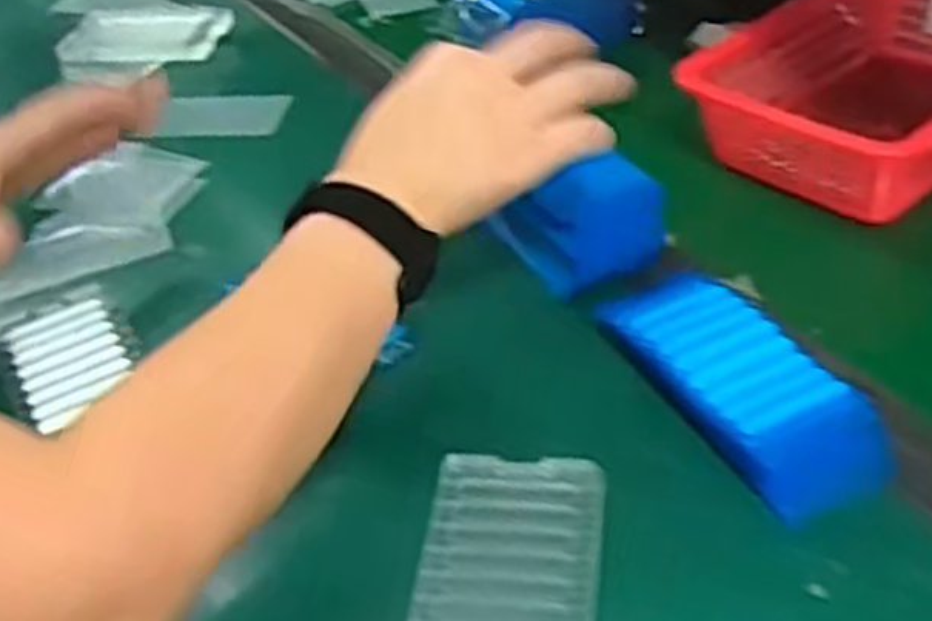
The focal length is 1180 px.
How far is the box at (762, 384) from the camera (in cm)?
52.5
